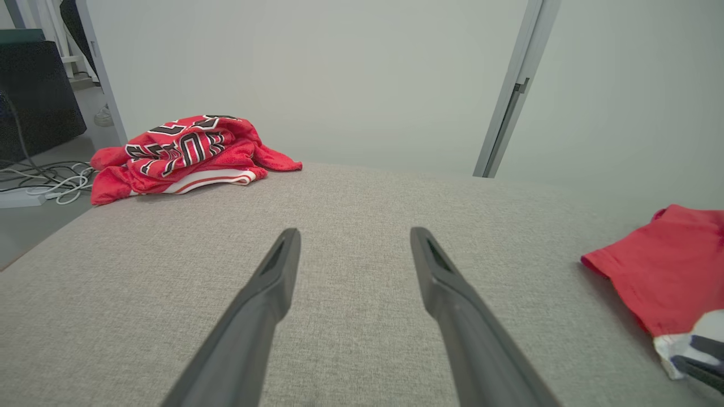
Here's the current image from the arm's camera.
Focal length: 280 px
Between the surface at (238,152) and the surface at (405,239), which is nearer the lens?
the surface at (405,239)
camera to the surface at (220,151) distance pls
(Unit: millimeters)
340 millimetres, roughly.
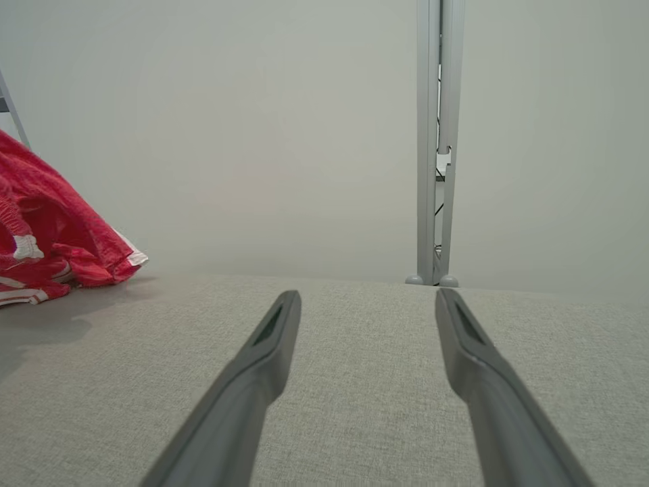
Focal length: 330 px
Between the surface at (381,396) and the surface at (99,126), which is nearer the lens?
the surface at (381,396)
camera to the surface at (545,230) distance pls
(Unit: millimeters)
556 millimetres, roughly.
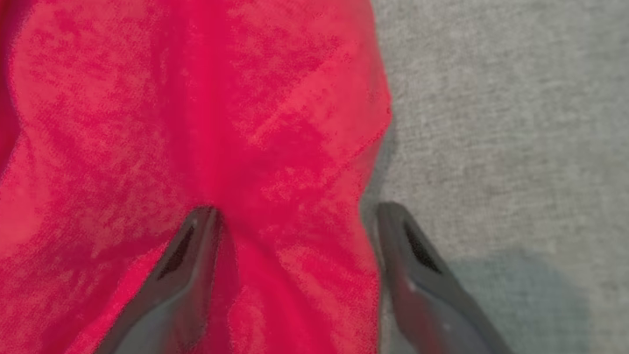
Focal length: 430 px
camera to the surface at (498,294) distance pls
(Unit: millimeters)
86 millimetres, roughly.
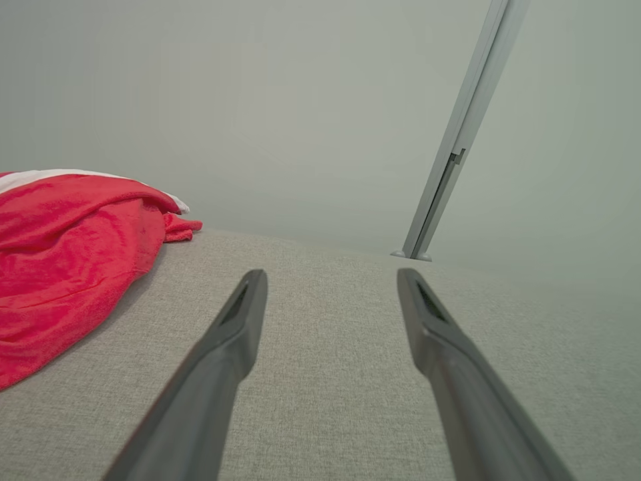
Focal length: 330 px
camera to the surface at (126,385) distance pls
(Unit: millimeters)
220 millimetres, roughly.
